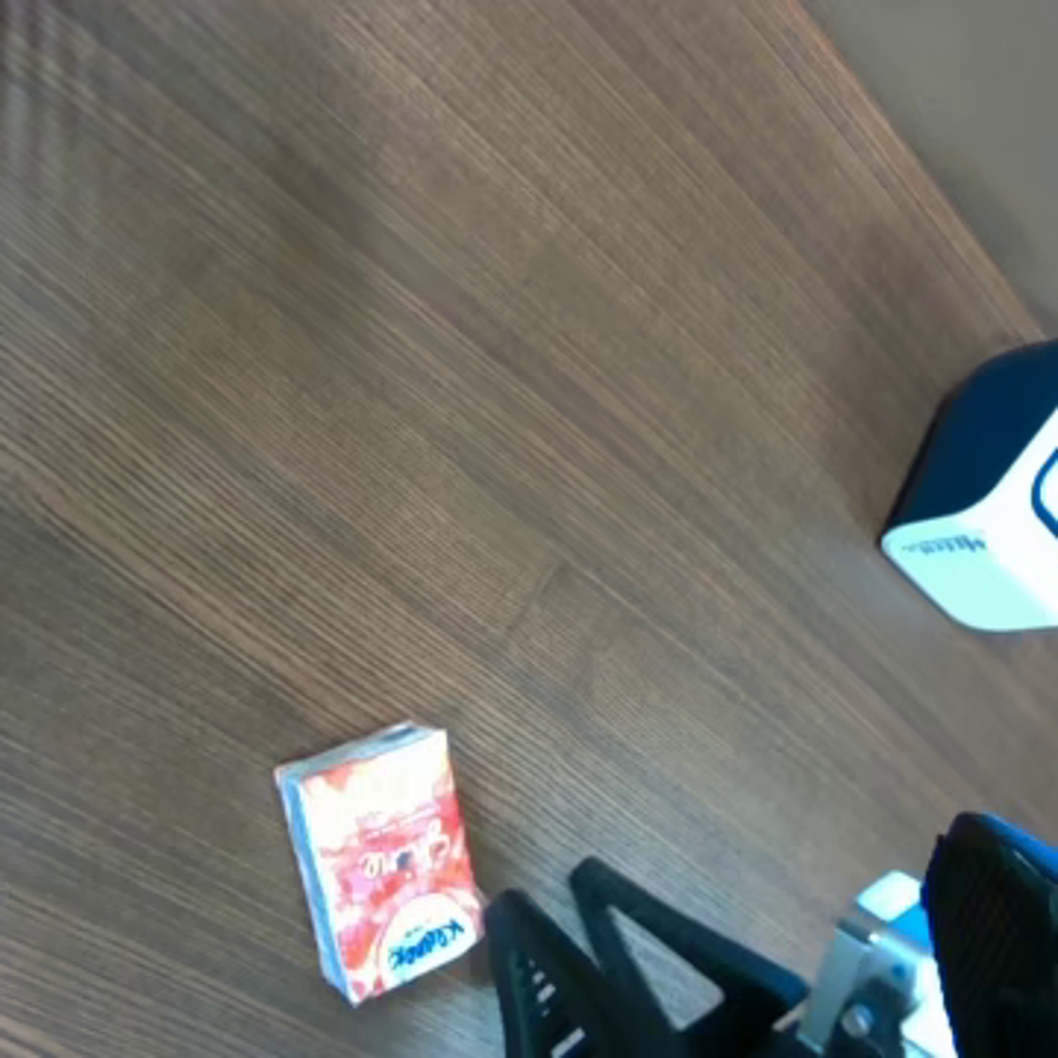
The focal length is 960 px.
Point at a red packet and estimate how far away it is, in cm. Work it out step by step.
Location: (371, 803)
Opposite edges: (357, 741), (413, 976)
Size in the image = √((413 − 357)² + (976 − 741)²) = 242 px
True size ≈ 7.4 cm
Depth = focal length × true size ÷ size in the image = 960 × 7.4 ÷ 242 = 29.4 cm
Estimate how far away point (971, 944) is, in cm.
8.8
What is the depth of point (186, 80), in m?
0.305
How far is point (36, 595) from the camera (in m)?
0.279
